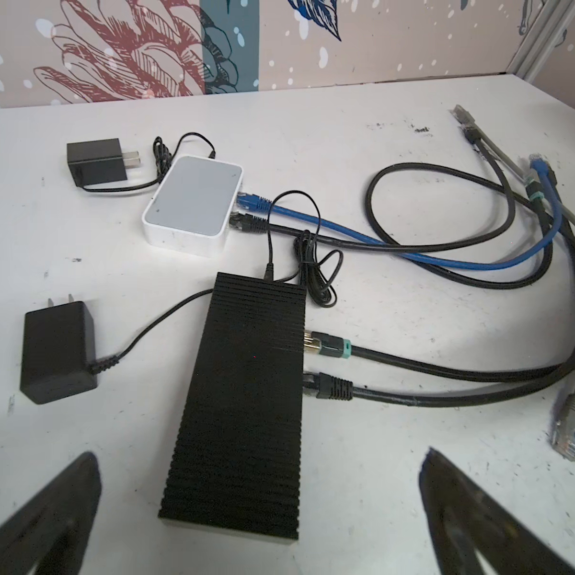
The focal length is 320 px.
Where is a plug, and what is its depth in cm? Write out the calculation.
Location: (60, 356)
Edge pixels: (53, 306), (59, 398)
Size in pixels = sqrt((59 - 53)**2 + (398 - 306)**2) = 92 px
Physical size ~ 5.3 cm
Distance from the camera = focal length * physical size / size in pixels = 320 * 5.3 / 92 = 18.4 cm
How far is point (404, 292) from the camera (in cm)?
27.5
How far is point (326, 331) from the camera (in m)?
0.246
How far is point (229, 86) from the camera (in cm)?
50.5
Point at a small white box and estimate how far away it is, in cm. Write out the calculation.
Location: (184, 218)
Edge pixels: (155, 193), (229, 214)
Size in pixels = sqrt((229 - 155)**2 + (214 - 193)**2) = 77 px
Physical size ~ 6.8 cm
Distance from the camera = focal length * physical size / size in pixels = 320 * 6.8 / 77 = 28.3 cm
